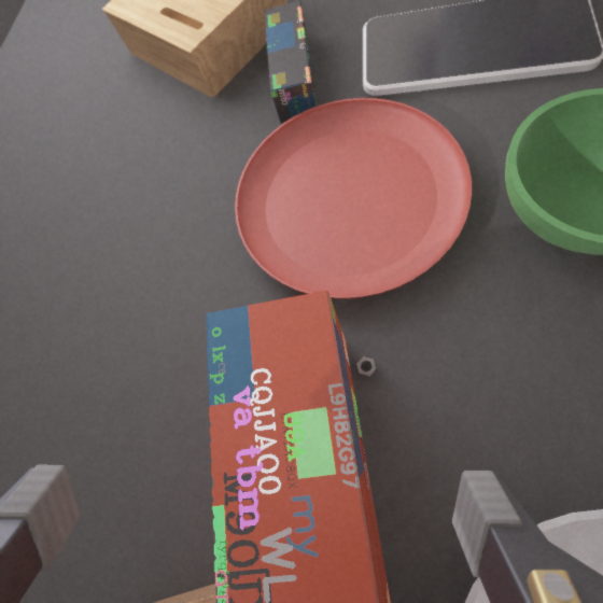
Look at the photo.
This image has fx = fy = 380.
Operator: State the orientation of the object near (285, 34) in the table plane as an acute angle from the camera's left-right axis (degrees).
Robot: 85
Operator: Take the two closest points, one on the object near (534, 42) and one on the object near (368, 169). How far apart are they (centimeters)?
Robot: 1.7
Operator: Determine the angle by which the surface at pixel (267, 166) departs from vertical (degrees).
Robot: 69
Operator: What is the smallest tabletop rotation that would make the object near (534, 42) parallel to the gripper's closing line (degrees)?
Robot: 3
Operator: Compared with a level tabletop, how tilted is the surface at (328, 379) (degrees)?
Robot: 0
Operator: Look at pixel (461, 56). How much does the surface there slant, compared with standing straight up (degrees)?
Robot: 90
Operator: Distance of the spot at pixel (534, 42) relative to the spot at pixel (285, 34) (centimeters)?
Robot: 17.4
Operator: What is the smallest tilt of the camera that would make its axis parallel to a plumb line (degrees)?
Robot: 23
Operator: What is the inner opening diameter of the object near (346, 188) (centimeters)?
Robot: 14.7
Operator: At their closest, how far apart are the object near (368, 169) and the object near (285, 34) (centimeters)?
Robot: 0.5
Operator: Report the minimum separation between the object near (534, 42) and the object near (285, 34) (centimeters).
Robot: 3.7
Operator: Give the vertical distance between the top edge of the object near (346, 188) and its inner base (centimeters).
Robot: 1.1
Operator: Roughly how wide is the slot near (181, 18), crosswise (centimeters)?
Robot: 0.8
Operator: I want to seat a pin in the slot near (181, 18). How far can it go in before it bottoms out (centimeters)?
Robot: 0.9
